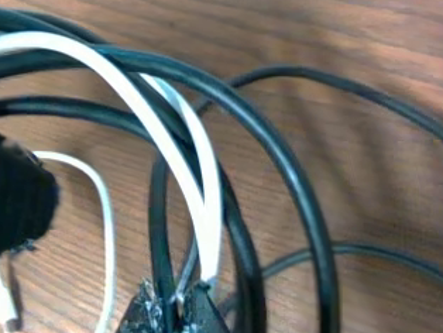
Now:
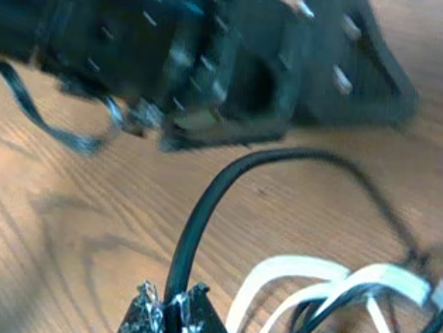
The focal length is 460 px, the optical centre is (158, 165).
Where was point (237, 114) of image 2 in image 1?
moved
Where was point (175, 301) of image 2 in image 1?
on the gripper
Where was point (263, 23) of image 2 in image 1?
moved
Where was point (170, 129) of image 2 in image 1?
moved
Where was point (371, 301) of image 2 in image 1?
hidden
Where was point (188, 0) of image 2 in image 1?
moved
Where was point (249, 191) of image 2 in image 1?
hidden
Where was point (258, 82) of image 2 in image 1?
moved
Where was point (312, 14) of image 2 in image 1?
moved
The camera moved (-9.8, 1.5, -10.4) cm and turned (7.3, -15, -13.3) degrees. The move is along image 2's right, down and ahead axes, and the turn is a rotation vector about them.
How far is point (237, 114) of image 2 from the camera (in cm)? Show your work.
Same point in image 1: it moved, so can't triangulate
Depth by eye ≈ 15.6 cm
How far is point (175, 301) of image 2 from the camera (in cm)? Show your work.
Same point in image 1: it moves with the camera, so can't triangulate
Depth by eye ≈ 8.7 cm
